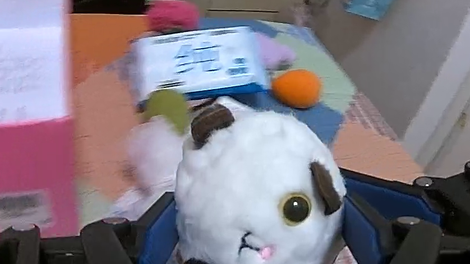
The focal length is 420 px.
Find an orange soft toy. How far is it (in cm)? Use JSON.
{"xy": [297, 88], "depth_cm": 42.2}
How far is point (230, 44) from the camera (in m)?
0.408
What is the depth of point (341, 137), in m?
0.423
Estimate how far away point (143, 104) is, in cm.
36.6
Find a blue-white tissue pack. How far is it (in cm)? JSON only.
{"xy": [197, 63], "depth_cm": 39.3}
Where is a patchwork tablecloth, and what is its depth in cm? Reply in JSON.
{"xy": [365, 143], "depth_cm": 42.6}
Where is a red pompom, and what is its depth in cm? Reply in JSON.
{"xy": [173, 15], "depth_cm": 42.9}
